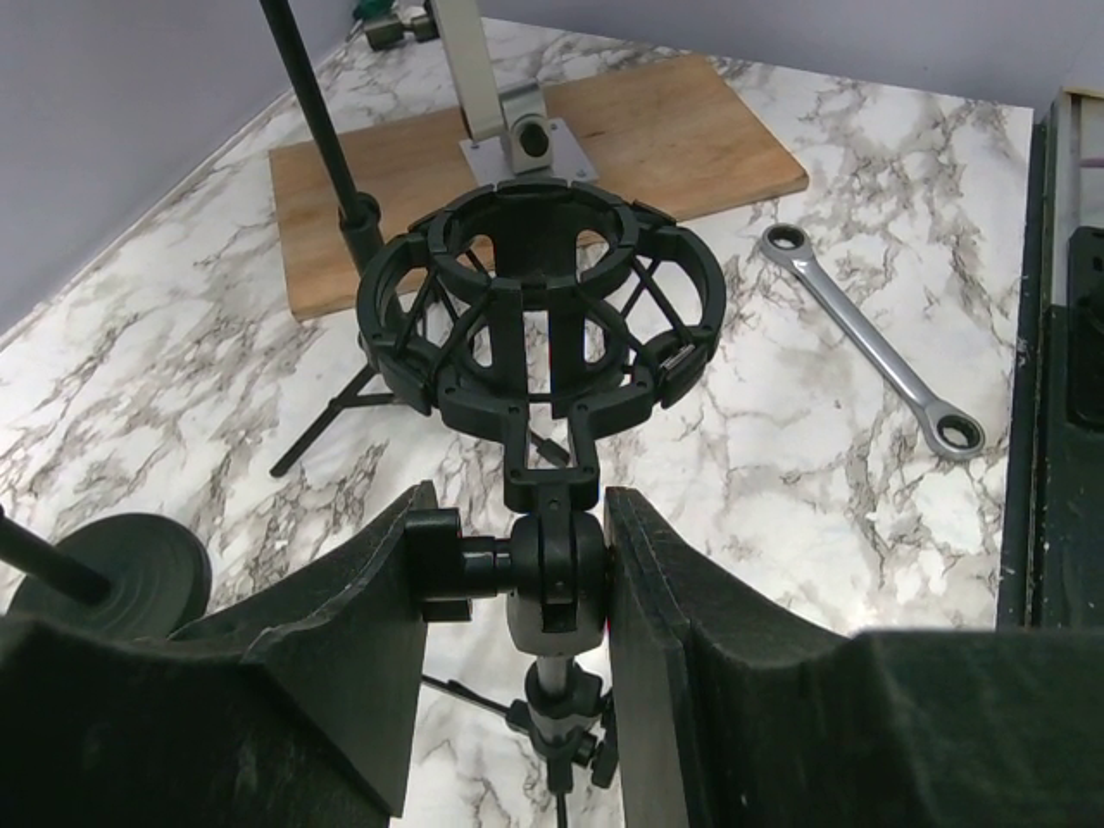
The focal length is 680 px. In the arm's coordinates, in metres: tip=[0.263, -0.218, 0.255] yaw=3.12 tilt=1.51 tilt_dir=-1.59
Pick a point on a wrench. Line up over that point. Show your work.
Wrench: pixel (953, 432)
Where the gripper would land: (527, 507)
Error right in the picture ≈ 0.247 m
Error up in the picture ≈ 0.180 m
Picture right, in the arm's axes = (cos(yaw), sin(yaw)) = (cos(3.12), sin(3.12)) = (-1.000, 0.022)
Picture up, in the arm's axes = (-sin(yaw), cos(yaw)) = (-0.022, -1.000)
Move = error right × picture right + error up × picture up = 0.247 × (-1.000, 0.022) + 0.180 × (-0.022, -1.000) = (-0.251, -0.175) m
Goal = tip + move = (0.263, -0.218) + (-0.251, -0.175) = (0.012, -0.393) m
Distance to move = √((-0.251)² + (-0.175)²) = 0.306 m
Lined up to begin with (within 0.02 m)? 0.306 ≥ 0.02, so no
